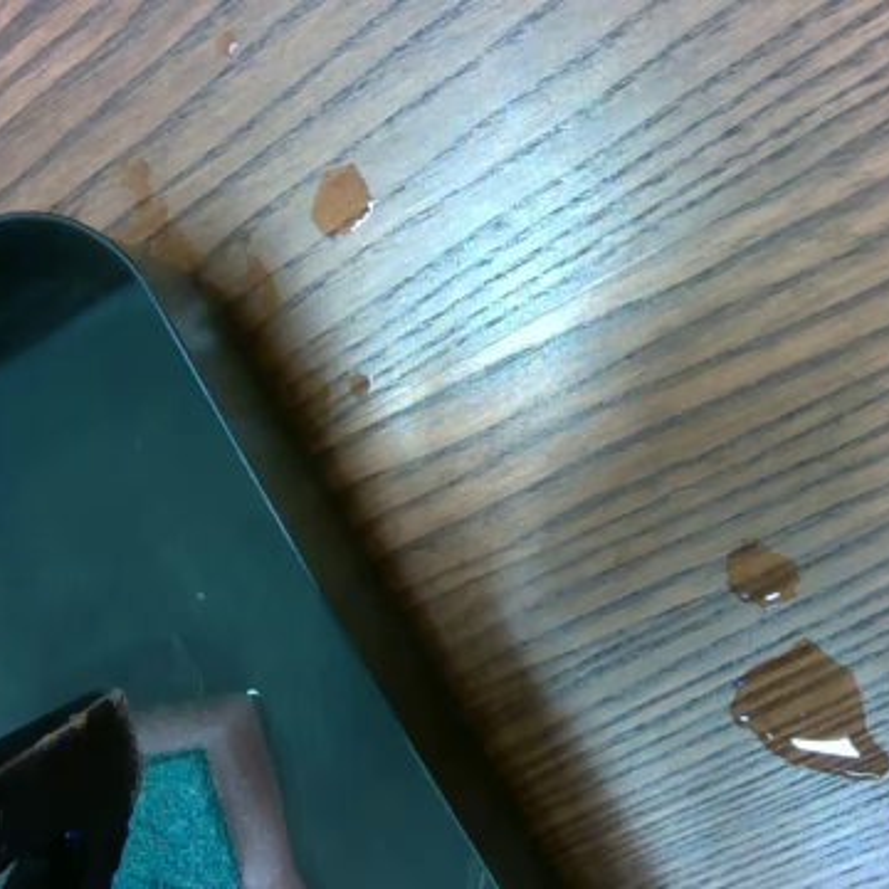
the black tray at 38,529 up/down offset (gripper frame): 2.7 cm down
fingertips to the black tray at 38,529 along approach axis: 9.1 cm
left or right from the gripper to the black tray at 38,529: left
